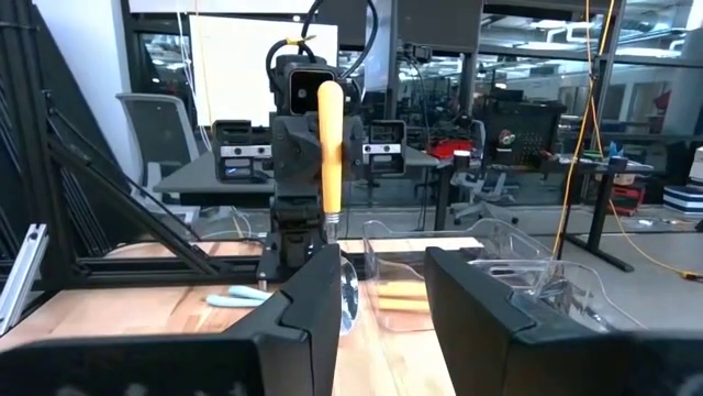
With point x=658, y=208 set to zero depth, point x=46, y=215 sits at -3.33 meters.
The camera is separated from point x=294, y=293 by 0.07 meters.
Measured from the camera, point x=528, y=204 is 3.65 meters away.
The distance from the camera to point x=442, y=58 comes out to 3.56 meters.
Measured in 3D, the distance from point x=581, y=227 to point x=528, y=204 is 0.52 meters.
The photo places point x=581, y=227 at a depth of 3.42 meters.
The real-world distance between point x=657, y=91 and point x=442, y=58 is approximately 2.47 meters.
